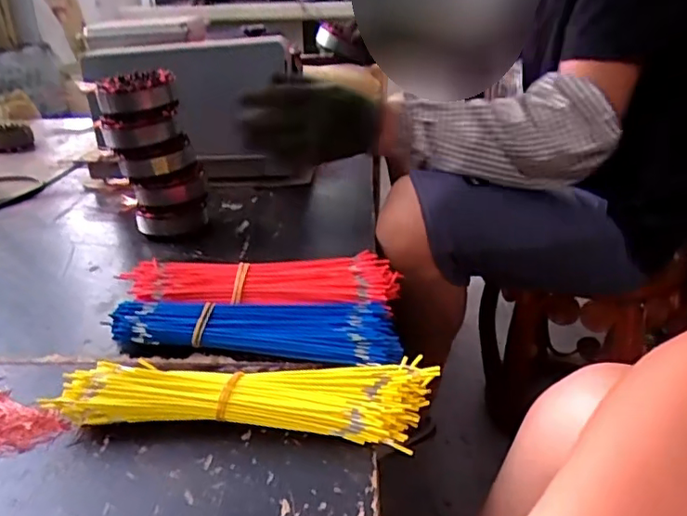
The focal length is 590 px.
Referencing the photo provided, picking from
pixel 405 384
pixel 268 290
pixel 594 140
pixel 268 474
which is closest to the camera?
pixel 268 474

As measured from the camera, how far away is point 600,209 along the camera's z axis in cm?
76.8

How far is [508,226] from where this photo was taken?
0.702 m

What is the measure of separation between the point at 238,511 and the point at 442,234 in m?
0.417

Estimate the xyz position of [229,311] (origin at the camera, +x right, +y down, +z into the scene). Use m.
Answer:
(-0.101, 0.047, 0.520)

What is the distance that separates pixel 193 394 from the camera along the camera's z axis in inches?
16.42

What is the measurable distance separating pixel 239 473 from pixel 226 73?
2.869 feet

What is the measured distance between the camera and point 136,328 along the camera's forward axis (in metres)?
0.499

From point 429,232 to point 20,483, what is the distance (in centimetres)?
46.6

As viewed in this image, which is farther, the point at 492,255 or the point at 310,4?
the point at 310,4

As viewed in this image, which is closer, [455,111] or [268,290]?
[268,290]

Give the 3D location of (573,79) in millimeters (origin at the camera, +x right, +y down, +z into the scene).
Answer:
(274, -213, 700)

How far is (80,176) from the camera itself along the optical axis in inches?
36.10

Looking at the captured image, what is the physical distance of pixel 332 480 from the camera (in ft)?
1.228

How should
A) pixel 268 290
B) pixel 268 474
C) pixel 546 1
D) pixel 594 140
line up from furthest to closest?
pixel 546 1 > pixel 594 140 > pixel 268 290 > pixel 268 474

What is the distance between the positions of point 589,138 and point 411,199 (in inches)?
8.42

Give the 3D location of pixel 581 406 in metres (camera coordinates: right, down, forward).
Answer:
(0.183, 0.115, 0.452)

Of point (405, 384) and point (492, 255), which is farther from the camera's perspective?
point (492, 255)

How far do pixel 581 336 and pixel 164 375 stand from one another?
1053 mm

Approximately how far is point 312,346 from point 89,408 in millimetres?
173

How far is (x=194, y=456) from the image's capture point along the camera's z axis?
399mm

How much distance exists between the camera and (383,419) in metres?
0.400

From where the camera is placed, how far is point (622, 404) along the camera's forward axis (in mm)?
292
